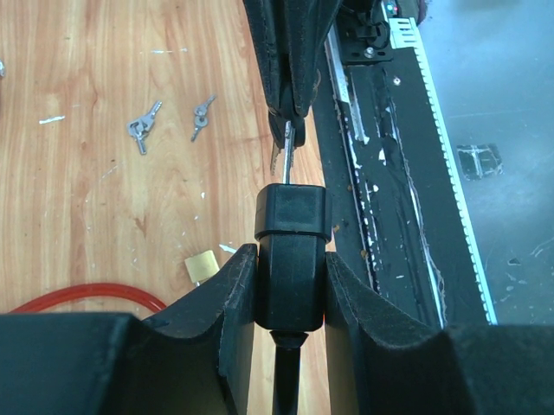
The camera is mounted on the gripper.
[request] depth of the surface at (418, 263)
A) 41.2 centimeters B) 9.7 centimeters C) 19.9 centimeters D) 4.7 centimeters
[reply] A)
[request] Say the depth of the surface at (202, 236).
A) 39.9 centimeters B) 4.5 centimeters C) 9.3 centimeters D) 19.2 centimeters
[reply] A)
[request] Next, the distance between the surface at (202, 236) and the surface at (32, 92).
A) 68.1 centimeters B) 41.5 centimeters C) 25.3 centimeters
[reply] C)
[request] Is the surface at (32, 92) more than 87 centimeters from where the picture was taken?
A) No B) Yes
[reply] A)
